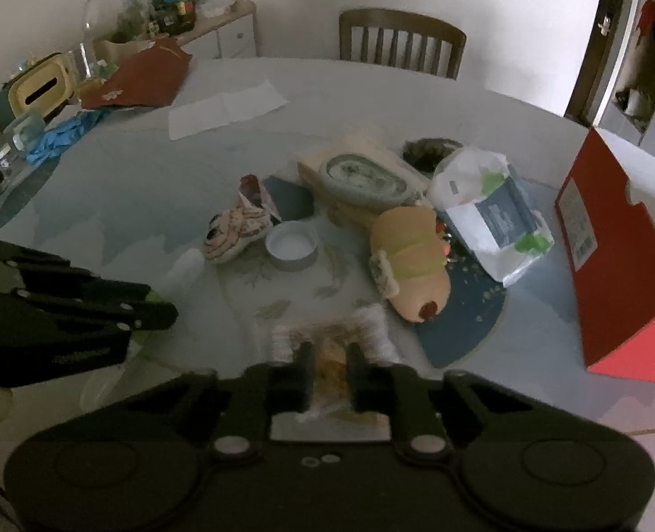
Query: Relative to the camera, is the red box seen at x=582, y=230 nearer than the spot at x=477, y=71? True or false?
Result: true
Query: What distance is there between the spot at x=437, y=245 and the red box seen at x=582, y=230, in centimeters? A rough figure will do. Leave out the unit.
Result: 17
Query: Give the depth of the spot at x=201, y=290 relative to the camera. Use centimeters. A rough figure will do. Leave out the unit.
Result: 24
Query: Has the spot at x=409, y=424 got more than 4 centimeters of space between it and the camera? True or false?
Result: true
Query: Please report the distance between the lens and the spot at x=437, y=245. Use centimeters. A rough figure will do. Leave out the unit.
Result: 21
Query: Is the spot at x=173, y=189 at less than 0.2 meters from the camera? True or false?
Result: false
